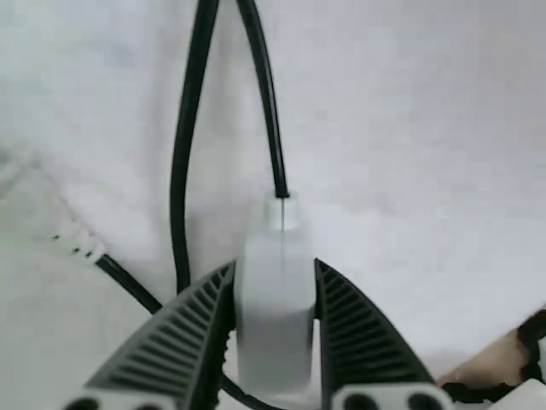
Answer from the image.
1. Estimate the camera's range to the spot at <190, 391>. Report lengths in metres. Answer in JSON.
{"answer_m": 0.079}
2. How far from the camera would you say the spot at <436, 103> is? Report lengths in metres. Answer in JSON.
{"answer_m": 0.122}
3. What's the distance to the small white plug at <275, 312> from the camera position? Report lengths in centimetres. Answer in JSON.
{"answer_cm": 11.0}
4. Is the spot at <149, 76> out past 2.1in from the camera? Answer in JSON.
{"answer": true}
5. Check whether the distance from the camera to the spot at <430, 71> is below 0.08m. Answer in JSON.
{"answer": false}
